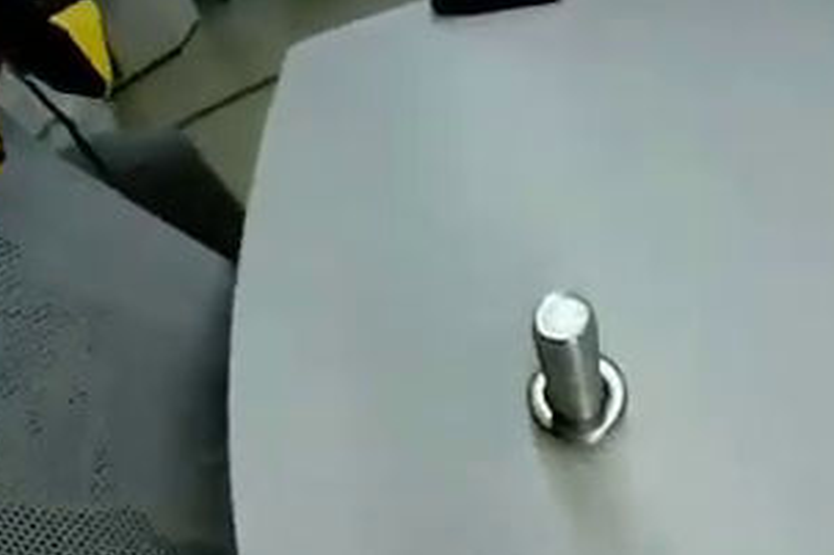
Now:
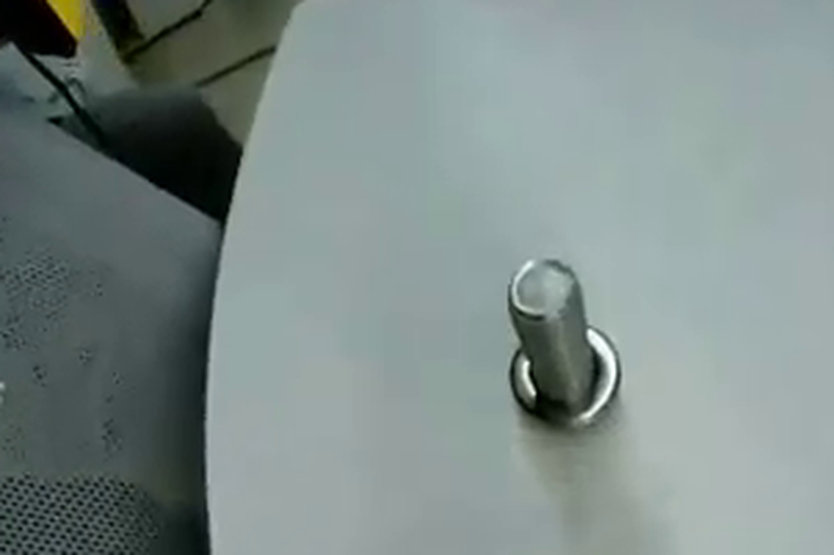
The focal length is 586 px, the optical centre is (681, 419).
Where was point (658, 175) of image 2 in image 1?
[651, 211]
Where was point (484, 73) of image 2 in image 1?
[481, 115]
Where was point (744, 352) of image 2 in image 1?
[737, 372]
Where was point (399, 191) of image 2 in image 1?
[407, 230]
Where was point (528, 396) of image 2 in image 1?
[544, 416]
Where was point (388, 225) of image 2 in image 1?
[398, 262]
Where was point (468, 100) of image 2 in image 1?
[467, 142]
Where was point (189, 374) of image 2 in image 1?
[206, 405]
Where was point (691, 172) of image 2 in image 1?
[681, 207]
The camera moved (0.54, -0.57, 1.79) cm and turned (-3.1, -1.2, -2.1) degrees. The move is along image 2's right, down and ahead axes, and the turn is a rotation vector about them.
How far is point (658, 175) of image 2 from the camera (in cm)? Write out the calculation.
Match in image 1: (651, 211)
Lens distortion: too large to triangulate
Depth: about 24.4 cm
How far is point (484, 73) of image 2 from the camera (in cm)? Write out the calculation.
Match in image 1: (481, 115)
Lens distortion: too large to triangulate
Depth: about 27.1 cm
